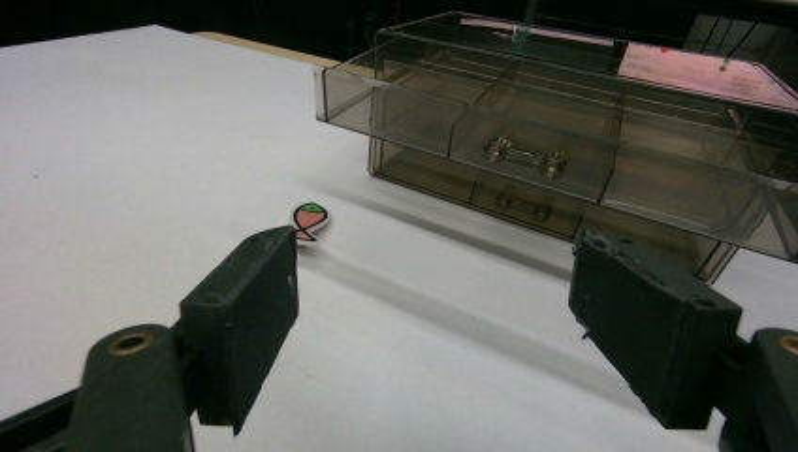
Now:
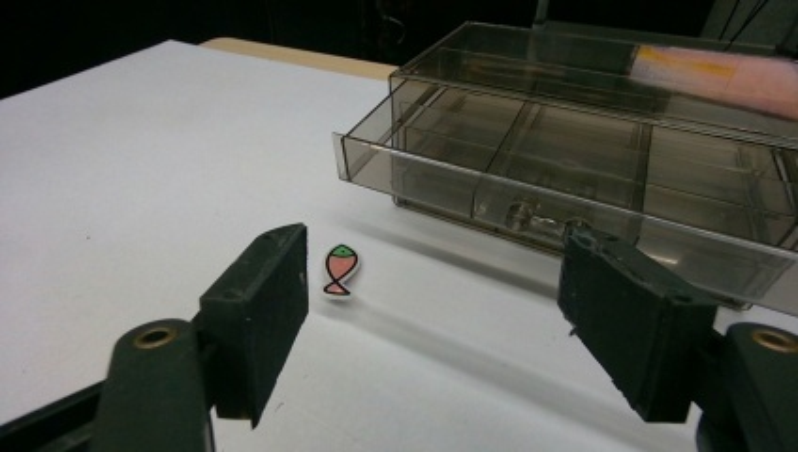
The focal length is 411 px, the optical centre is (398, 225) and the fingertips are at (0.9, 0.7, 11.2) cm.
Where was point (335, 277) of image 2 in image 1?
[302, 226]
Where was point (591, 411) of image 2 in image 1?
[558, 363]
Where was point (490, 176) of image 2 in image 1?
[474, 106]
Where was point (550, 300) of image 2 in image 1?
[523, 266]
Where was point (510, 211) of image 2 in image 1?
[487, 144]
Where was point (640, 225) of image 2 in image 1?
[616, 157]
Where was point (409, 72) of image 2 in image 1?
[397, 32]
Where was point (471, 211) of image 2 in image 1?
[448, 152]
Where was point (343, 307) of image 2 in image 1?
[308, 257]
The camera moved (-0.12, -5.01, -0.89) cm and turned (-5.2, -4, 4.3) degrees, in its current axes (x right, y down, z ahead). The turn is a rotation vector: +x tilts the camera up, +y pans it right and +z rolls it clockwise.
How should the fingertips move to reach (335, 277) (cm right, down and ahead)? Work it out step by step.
In image 1: (302, 226)
Lens distortion: small
Without the rotation = (302, 226) rotated by (5.2, 4, -4.3) degrees = (331, 195)
Shift in y = 195 - 277 = -82 px
Pixels from centre = 195 - 225 = -30 px
Depth = (focal length * move down - pixels from centre * move ahead) / shift = (411 * (-5.01) - (-30) * (-0.89)) / (-82) = (-2059.11 - 26.7) / (-82) = -2085.81 / (-82) = 25.4 cm
Right of the camera = (x - centre x) * depth / focal length = (335 - 398) * 25.4 / 411 = -3.9 cm
Down from the camera = (y - centre y) * depth / focal length = (277 - 225) * 25.4 / 411 = 3.2 cm
Offset = (right, down, depth) - fingertips = (-3.9, 3.2, 25.4) - (0.9, 0.7, 11.2) = (-4.8, 2.5, 14.2) cm
Between the fingers? no
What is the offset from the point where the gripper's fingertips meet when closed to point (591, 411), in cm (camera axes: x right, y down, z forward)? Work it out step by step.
In image 1: (558, 363)
Lens distortion: small
Without the rotation = (558, 363) rotated by (5.2, 4, -4.3) degrees = (596, 313)
Shift in y = 313 - 411 = -98 px
Pixels from centre = 313 - 225 = 88 px
Depth = (focal length * move down - pixels from centre * move ahead) / shift = (411 * (-5.01) - 88 * (-0.89)) / (-98) = (-2059.11 - (-78.32)) / (-98) = -1980.79 / (-98) = 20.2 cm
Right of the camera = (x - centre x) * depth / focal length = (591 - 398) * 20.2 / 411 = 9.5 cm
Down from the camera = (y - centre y) * depth / focal length = (411 - 225) * 20.2 / 411 = 9.1 cm
Offset = (right, down, depth) - fingertips = (9.5, 9.1, 20.2) - (0.9, 0.7, 11.2) = (8.6, 8.4, 9.0) cm
Between the fingers? no
